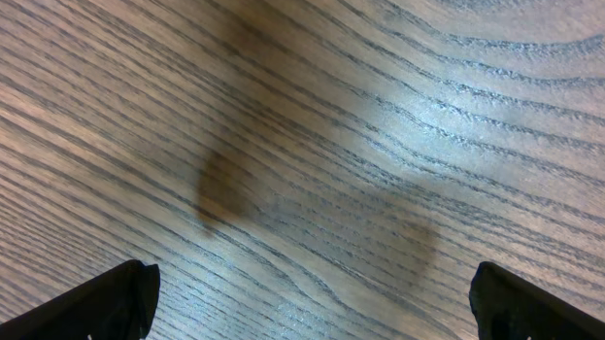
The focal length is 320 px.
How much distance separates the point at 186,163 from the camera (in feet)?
0.380

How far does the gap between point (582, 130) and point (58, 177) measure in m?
0.190

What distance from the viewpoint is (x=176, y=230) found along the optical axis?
0.399ft

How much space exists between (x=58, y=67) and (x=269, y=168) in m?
0.083

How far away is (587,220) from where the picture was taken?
0.371ft

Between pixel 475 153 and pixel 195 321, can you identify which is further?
pixel 195 321

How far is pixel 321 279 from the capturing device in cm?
12.3

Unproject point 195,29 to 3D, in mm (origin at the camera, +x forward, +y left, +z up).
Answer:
(106, 36, 47)

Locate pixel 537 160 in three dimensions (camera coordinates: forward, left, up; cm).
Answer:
(10.9, -8.2, 0.3)

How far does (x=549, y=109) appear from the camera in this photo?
106 millimetres

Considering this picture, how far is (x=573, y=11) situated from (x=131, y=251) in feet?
0.579

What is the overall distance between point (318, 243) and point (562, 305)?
0.239ft

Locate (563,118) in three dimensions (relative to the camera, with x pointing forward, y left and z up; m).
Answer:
(0.106, -0.089, 0.018)

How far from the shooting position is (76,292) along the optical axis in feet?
0.228

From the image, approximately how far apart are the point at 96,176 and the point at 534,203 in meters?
0.162

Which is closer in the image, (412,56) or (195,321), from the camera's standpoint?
(412,56)

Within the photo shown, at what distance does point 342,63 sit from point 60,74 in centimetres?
9.9

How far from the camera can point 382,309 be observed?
12.5 cm

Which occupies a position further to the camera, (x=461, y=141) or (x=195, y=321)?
(x=195, y=321)

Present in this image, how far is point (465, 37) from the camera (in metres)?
0.102

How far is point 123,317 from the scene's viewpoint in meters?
0.084
